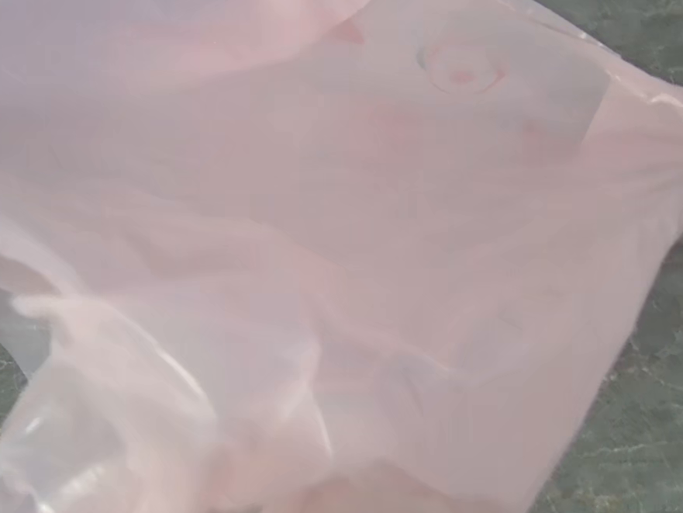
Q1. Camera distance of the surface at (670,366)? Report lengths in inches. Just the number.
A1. 10

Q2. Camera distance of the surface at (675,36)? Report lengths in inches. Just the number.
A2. 13

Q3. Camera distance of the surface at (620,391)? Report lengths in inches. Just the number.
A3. 10

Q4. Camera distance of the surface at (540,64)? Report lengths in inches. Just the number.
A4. 13

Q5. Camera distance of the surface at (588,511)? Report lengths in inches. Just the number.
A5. 9

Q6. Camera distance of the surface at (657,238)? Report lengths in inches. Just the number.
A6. 11

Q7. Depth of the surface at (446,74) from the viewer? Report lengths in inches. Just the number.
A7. 13

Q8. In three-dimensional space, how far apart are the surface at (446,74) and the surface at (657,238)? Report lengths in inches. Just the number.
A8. 6

